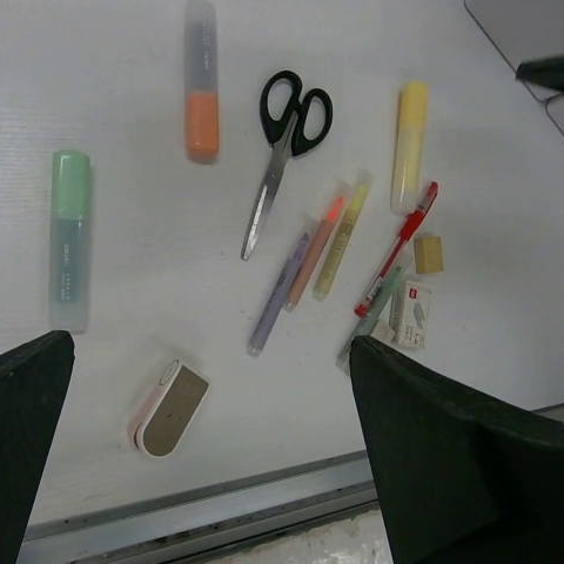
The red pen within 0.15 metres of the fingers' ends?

No.

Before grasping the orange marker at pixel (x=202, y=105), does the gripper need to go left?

Yes.

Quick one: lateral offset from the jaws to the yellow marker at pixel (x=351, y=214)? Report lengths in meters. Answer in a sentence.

Lining my fingers up with the yellow marker at pixel (x=351, y=214) takes a sideways move of 0.110 metres right.

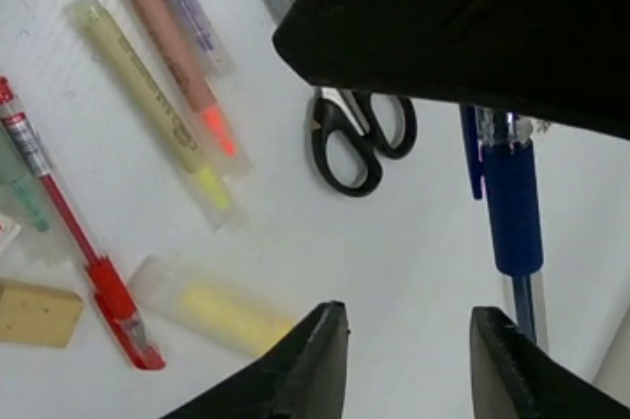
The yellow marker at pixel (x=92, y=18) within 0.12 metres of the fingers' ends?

No.

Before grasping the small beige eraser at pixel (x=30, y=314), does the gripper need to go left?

Yes.

